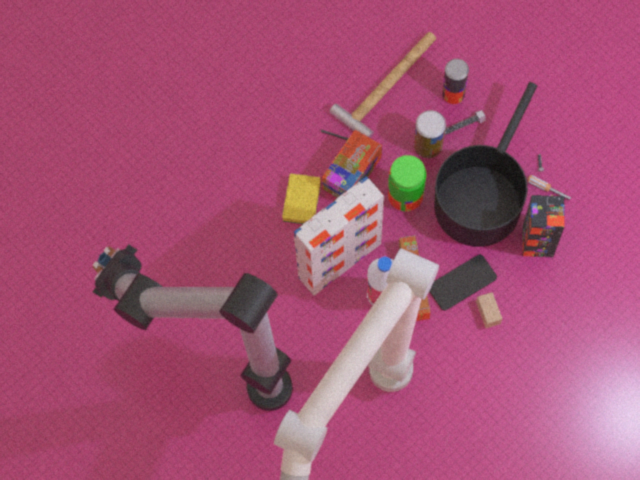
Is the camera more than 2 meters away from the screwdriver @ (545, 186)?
yes
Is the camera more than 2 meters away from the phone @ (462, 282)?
yes
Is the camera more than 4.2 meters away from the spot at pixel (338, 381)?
no
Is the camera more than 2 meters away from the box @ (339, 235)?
yes
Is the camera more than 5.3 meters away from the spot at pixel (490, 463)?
no
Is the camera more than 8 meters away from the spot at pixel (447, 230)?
no
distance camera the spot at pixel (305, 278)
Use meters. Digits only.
3.27
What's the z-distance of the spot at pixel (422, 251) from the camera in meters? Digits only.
3.34
